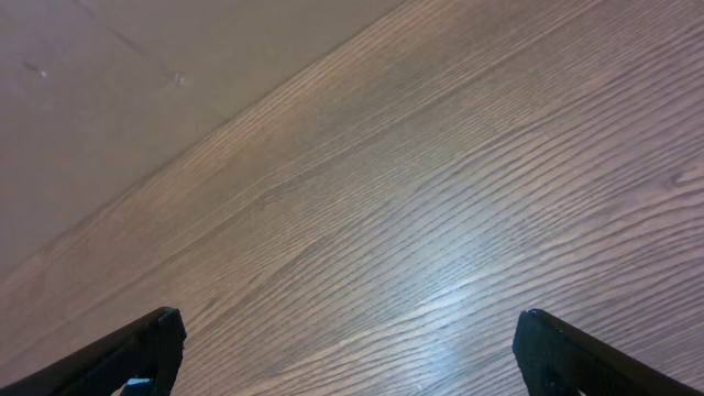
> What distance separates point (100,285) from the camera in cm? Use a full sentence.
The distance between the lens and point (100,285) is 56.7 cm.
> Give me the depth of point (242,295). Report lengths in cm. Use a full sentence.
Point (242,295) lies at roughly 46.1 cm from the camera.
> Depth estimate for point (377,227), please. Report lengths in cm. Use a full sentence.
The z-distance from the camera to point (377,227) is 42.0 cm.
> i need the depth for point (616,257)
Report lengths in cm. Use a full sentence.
In this image, the depth of point (616,257) is roughly 32.4 cm.
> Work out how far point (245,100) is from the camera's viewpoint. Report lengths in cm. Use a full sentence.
From the viewpoint of this photo, point (245,100) is 55.2 cm away.
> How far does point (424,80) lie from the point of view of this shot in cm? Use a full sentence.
The range from the camera to point (424,80) is 45.6 cm.
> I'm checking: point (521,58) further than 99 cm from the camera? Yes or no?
no
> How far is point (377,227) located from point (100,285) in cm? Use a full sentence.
Point (377,227) and point (100,285) sit about 46.9 cm from each other.
